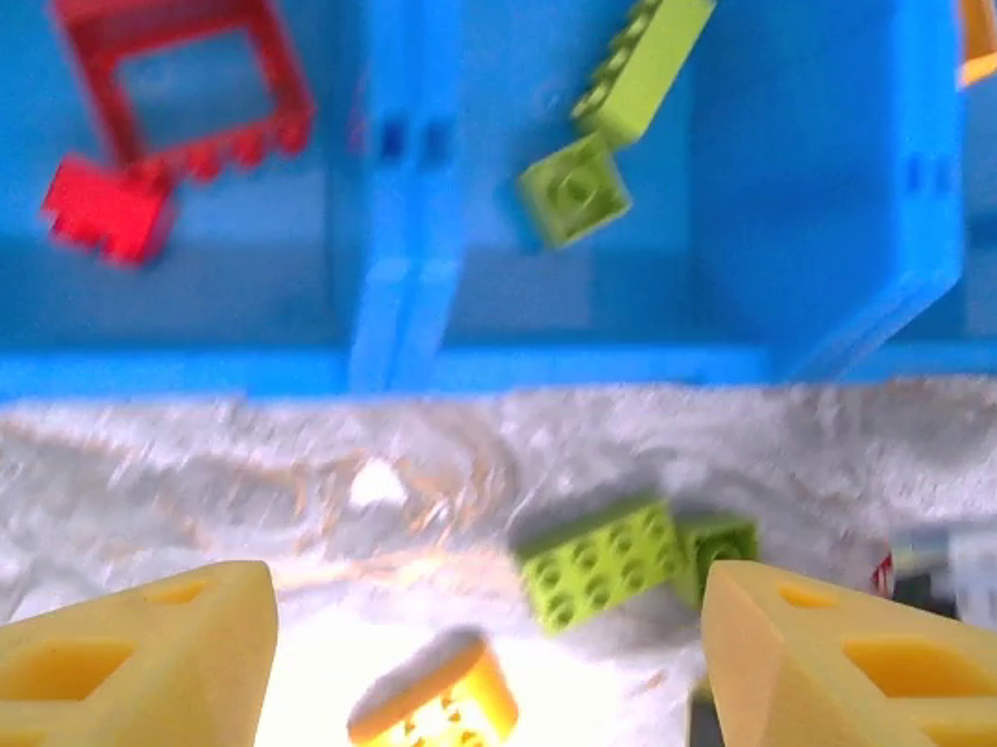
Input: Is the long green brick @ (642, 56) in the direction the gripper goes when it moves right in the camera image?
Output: yes
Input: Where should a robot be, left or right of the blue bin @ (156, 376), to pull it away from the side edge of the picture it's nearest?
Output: right
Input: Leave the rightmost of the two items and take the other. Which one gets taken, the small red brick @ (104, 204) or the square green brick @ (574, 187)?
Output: the small red brick
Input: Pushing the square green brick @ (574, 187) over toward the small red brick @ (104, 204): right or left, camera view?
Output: left
